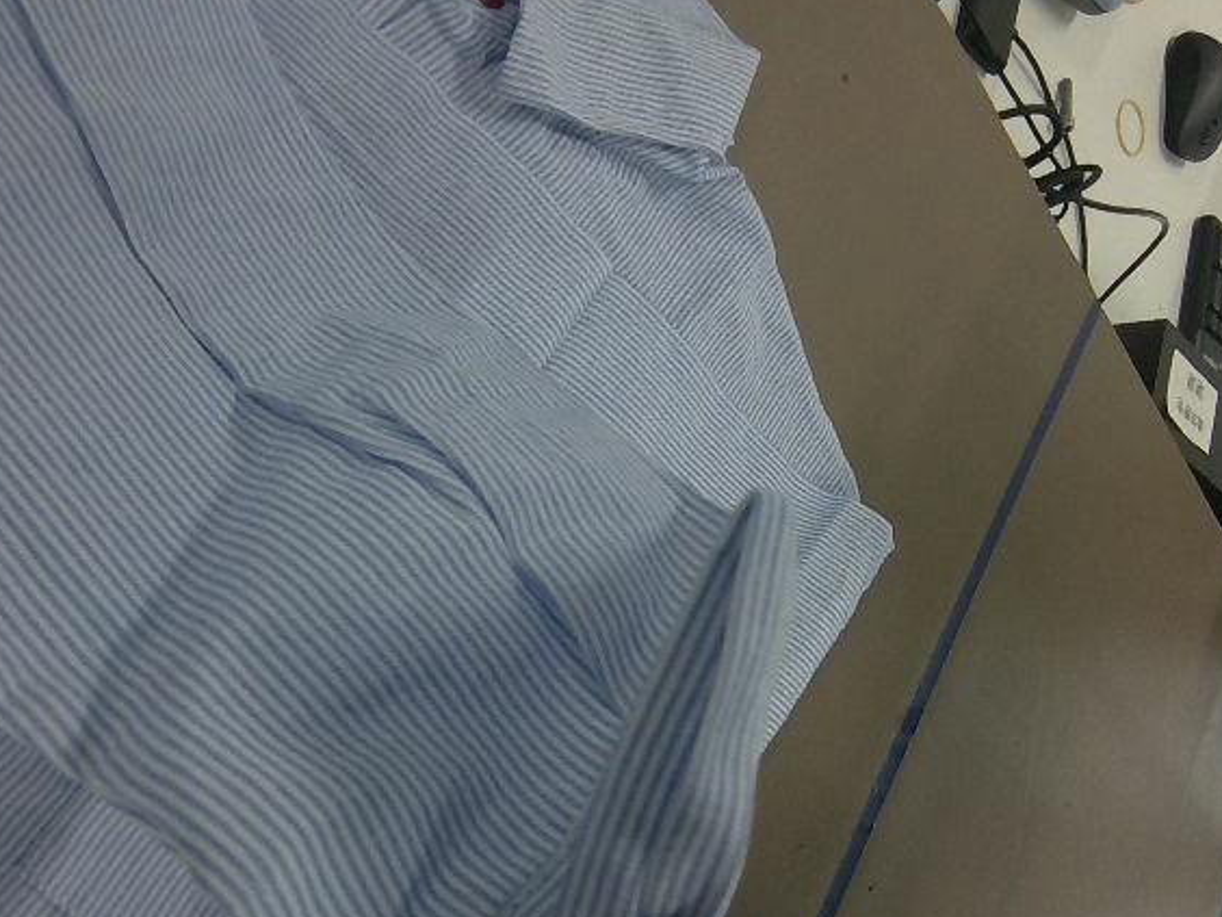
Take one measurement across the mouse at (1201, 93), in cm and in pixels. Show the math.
Real size ≈ 10.2 cm
Endpoints: (1201, 33), (1201, 159)
Apparent size = 159 - 33 = 126 px
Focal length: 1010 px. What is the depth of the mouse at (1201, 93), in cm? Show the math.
Depth = focal length · real size / apparent size = 1010 · 10.2 / 126 = 81.8 cm
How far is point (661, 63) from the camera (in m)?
0.345
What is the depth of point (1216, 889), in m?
0.682
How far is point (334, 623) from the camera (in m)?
0.259
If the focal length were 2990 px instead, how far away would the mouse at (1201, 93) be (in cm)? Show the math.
Depth = focal length · real size / apparent size = 2990 · 10.2 / 126 = 242.0 cm
